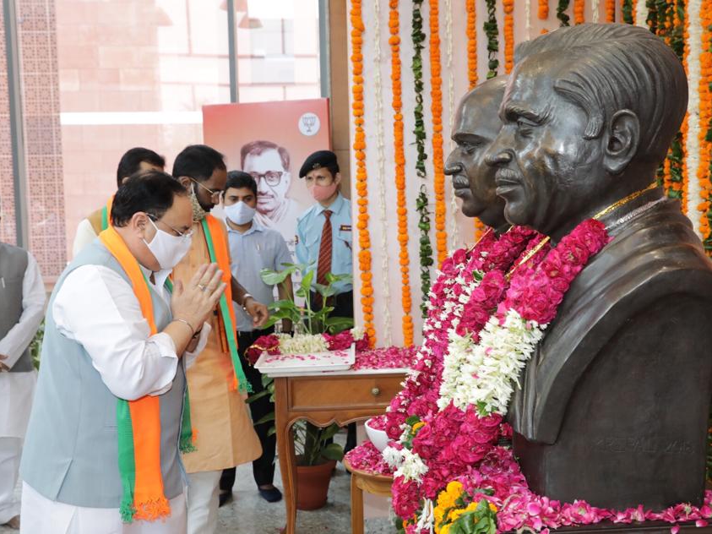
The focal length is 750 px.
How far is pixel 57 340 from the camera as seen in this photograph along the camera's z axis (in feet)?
7.34

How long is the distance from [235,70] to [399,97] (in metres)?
3.87

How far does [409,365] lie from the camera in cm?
369

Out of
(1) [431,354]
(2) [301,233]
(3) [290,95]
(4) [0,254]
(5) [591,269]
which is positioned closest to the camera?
(5) [591,269]

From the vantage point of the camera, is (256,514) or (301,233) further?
(301,233)

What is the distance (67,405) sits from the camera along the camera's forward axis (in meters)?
2.21

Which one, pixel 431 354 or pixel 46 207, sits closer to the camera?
pixel 431 354

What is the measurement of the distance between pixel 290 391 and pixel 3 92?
212 inches

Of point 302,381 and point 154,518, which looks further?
point 302,381

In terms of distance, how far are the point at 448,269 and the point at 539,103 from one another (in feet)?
3.14

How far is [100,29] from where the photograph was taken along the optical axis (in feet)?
24.0

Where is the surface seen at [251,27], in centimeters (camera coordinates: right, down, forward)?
(-102, -234, 740)

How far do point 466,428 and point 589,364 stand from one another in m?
0.30

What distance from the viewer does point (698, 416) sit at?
58.0 inches

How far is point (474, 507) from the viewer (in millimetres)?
1492

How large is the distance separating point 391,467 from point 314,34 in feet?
18.1

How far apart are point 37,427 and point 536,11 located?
309cm

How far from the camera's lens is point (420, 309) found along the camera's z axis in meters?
4.14

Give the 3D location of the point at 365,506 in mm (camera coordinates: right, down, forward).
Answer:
(53, 1342, 4219)

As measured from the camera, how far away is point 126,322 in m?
2.16

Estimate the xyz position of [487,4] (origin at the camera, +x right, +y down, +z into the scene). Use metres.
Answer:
(0.68, -1.36, 3.89)

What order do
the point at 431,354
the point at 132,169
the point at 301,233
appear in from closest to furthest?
1. the point at 431,354
2. the point at 132,169
3. the point at 301,233

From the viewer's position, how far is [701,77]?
278cm
